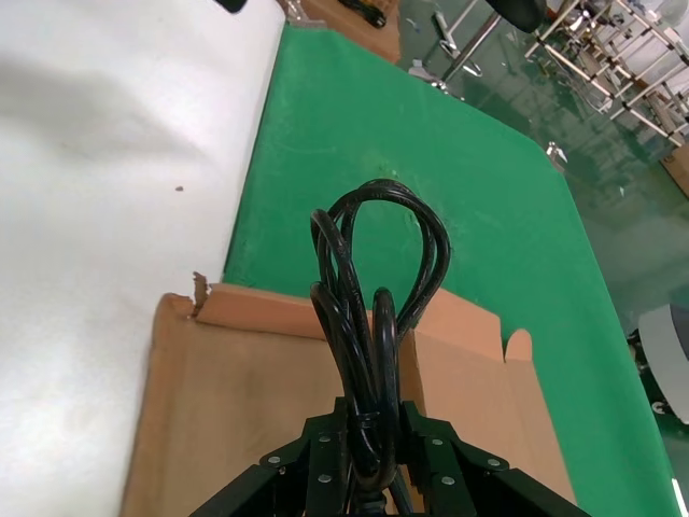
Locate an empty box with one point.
(247,388)

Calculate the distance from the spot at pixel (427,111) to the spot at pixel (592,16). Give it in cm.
416.6

